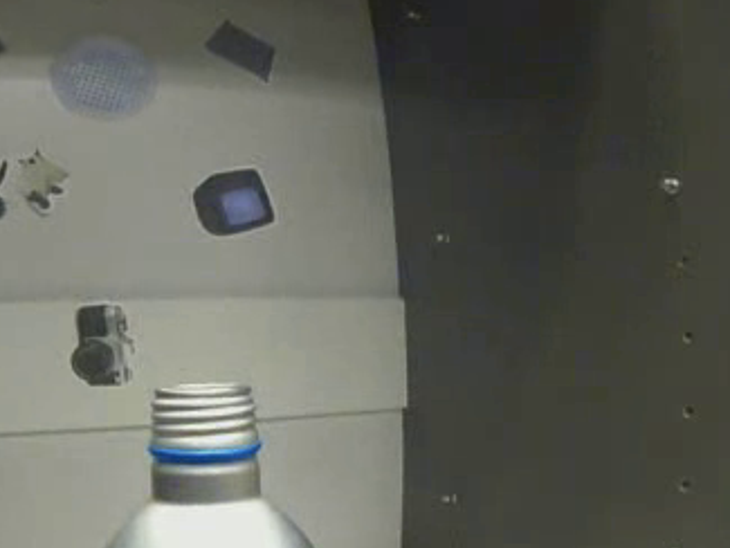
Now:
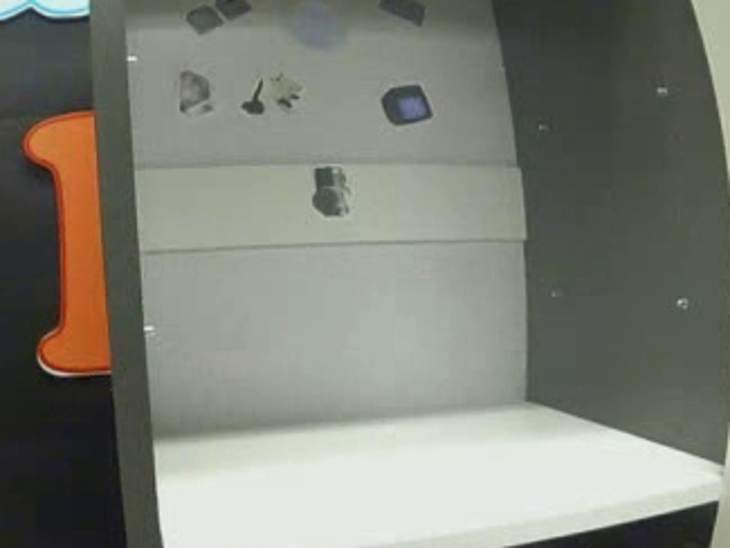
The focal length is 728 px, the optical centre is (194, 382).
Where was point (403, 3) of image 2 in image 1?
[242, 43]
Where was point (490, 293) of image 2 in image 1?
[349, 487]
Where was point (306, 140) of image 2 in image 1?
[69, 260]
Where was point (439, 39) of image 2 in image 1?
[293, 98]
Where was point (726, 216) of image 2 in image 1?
out of view
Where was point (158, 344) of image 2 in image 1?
out of view
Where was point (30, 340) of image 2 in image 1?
out of view
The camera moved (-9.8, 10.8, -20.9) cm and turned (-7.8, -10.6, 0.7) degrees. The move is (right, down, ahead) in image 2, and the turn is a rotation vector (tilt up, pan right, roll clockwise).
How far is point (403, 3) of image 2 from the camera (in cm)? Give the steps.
Match in image 1: (242, 43)
Lens distortion: too large to triangulate
Depth by eye ~ 57.9 cm
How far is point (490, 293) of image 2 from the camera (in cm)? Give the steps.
Match in image 1: (349, 487)
Lens distortion: too large to triangulate
Depth by eye ~ 63.5 cm
